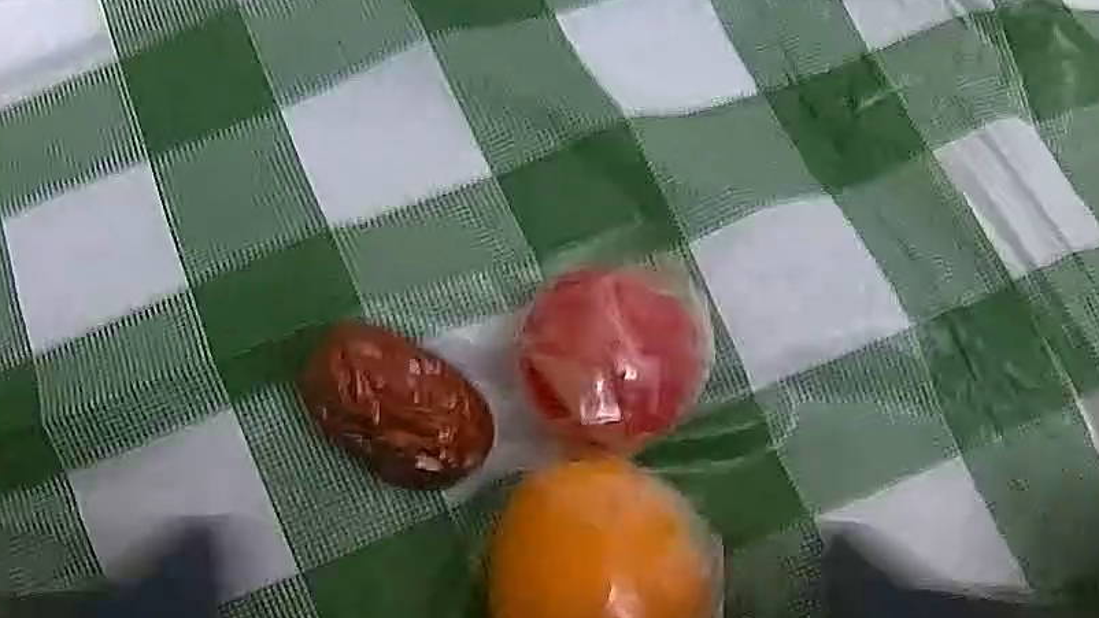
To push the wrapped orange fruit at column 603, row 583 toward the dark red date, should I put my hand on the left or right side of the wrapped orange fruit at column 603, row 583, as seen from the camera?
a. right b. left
a

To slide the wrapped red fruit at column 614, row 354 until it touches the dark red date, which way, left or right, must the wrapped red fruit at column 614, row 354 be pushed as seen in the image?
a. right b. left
b

